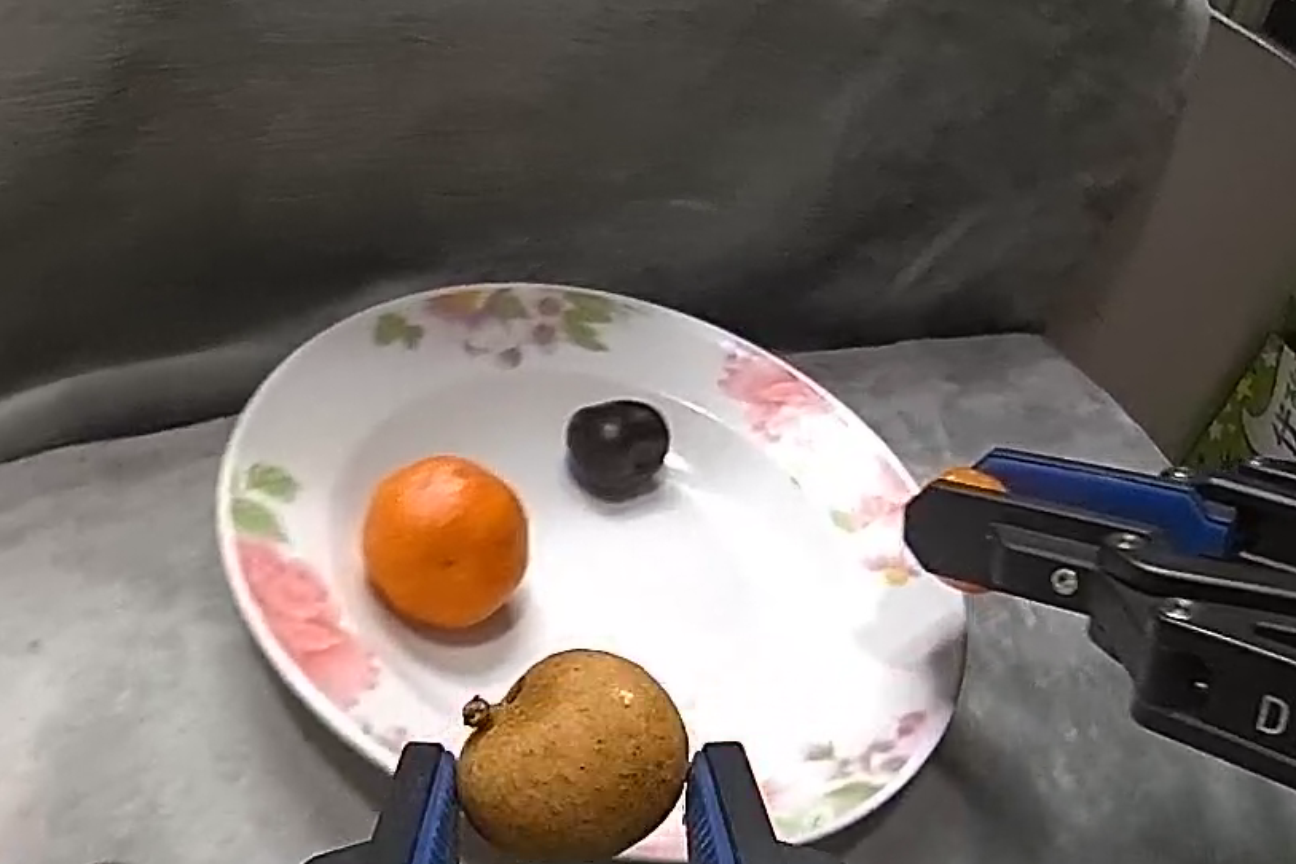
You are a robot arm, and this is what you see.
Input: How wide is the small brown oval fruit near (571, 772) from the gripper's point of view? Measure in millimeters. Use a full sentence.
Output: Edge to edge, the small brown oval fruit near (571, 772) spans 28 mm.
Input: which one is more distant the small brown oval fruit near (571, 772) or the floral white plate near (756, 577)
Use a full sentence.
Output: Looking at the small brown oval fruit near (571, 772) and the floral white plate near (756, 577), the one further back is the floral white plate.
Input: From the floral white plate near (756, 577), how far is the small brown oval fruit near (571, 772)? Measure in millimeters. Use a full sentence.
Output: The distance separating the floral white plate near (756, 577) and the small brown oval fruit near (571, 772) is roughly 153 mm.
